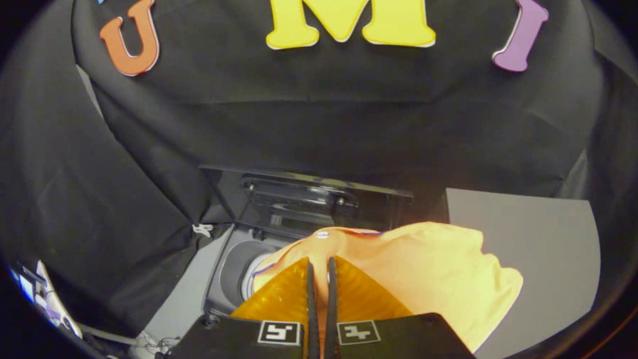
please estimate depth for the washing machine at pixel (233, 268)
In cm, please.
49 cm
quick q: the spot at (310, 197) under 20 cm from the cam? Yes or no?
no
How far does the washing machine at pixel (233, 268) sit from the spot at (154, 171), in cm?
76 cm
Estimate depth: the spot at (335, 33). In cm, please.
38 cm
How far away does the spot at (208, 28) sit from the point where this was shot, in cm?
39 cm
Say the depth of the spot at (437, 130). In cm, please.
57 cm
